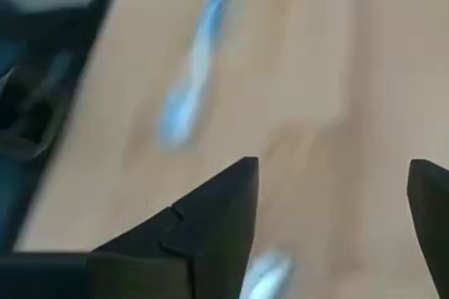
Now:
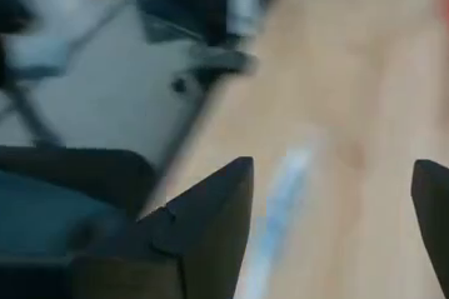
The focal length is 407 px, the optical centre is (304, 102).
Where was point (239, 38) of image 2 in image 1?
out of view
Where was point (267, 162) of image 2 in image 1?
out of view
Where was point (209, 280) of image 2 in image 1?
on the gripper
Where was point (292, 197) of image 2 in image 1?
out of view
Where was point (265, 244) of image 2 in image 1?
[208, 33]
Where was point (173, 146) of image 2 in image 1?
out of view
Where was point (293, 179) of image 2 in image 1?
out of view
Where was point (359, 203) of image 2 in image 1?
out of view
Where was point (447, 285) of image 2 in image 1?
on the gripper
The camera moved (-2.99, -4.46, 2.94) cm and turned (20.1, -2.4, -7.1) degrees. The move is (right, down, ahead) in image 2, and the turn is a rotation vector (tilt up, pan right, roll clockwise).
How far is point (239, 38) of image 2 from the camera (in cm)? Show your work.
Match in image 1: out of view, so can't triangulate
Depth by eye ≈ 44.6 cm
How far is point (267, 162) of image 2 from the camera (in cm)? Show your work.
Match in image 1: out of view, so can't triangulate
Depth by eye ≈ 30.6 cm
